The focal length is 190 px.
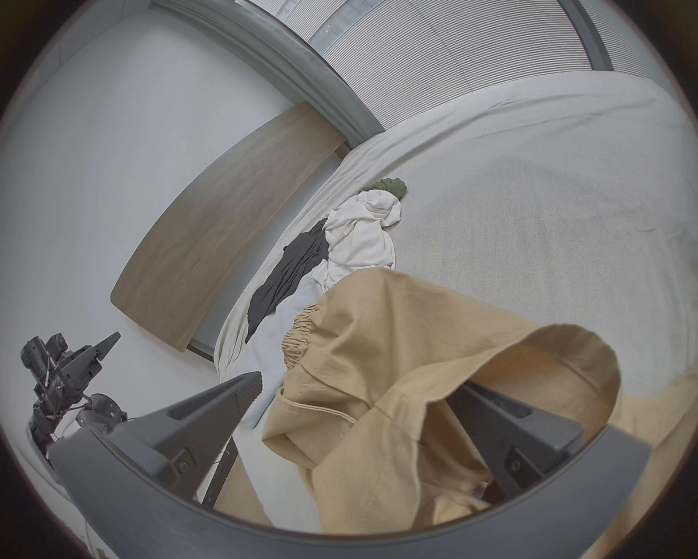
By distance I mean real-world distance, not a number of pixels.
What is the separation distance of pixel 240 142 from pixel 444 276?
3.493 ft

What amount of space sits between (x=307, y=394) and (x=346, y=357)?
34 millimetres

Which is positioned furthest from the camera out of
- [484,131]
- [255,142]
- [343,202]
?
[255,142]

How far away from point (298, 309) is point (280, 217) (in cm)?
74.9

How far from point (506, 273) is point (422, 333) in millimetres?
107

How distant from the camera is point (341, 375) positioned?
107 millimetres

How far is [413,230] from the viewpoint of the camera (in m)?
0.281

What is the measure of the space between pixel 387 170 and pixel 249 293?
1.967ft

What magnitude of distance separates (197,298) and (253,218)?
42.4 cm

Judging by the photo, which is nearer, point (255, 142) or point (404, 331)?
point (404, 331)

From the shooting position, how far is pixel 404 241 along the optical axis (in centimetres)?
28.3

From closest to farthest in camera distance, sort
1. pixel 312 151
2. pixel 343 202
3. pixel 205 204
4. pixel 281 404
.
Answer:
1. pixel 281 404
2. pixel 343 202
3. pixel 205 204
4. pixel 312 151

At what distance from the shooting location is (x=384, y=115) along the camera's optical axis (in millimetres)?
915

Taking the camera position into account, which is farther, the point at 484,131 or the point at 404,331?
the point at 484,131

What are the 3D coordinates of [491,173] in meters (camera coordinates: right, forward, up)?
(0.223, 0.224, 0.164)

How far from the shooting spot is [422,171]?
363 millimetres

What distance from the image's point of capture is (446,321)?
132 mm

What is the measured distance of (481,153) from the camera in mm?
262

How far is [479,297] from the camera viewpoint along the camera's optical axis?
0.523 feet

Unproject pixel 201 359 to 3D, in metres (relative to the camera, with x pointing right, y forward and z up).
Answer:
(-0.701, 0.721, -0.378)

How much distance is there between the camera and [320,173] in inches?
42.71

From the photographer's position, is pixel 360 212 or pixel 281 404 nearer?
pixel 281 404

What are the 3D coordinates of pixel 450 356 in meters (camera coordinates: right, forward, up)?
(0.070, 0.115, -0.052)
